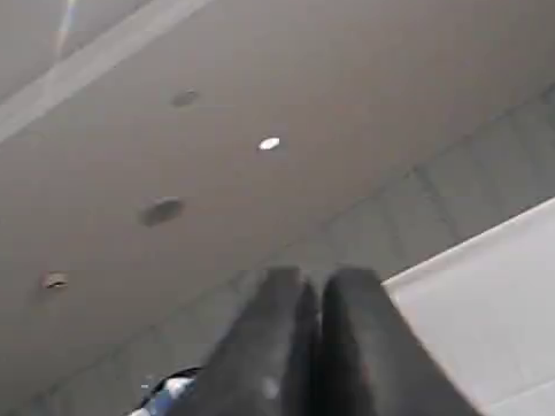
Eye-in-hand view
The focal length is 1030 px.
(1) What's the distance from my viewpoint to the spot at pixel (553, 349)?
Solution: ~5.2 feet
(2) the depth at the spot at pixel (491, 309)?
Solution: ~5.5 feet
(3) distance camera the spot at pixel (536, 328)
Solution: ~5.3 feet
